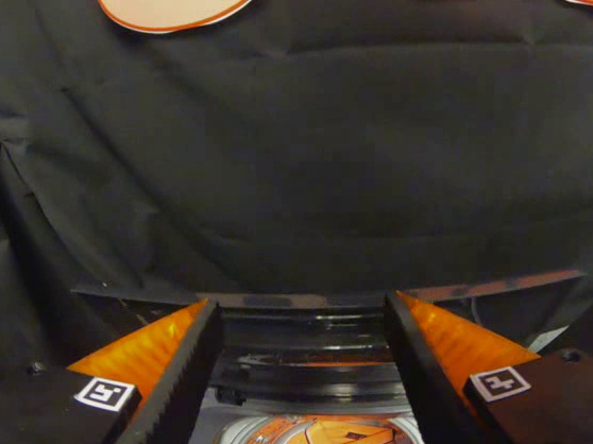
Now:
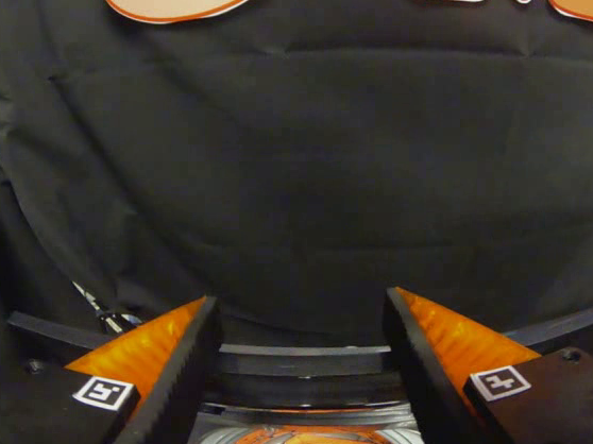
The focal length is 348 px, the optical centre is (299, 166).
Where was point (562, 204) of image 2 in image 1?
[575, 190]
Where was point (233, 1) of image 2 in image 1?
[231, 7]
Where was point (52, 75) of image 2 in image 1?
[63, 88]
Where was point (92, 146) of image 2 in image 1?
[110, 152]
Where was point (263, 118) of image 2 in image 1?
[271, 119]
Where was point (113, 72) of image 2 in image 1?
[122, 82]
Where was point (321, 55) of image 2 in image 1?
[323, 55]
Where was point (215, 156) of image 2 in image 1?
[229, 157]
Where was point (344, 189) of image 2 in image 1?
[357, 183]
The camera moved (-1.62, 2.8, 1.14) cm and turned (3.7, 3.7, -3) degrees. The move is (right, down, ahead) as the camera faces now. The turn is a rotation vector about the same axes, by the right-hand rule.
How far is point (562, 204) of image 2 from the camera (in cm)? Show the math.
Match in image 1: (575, 190)
Lens distortion: too large to triangulate
Estimated depth ≈ 50.1 cm
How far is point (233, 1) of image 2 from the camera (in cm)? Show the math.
Match in image 1: (231, 7)
Lens distortion: too large to triangulate
Estimated depth ≈ 38.2 cm
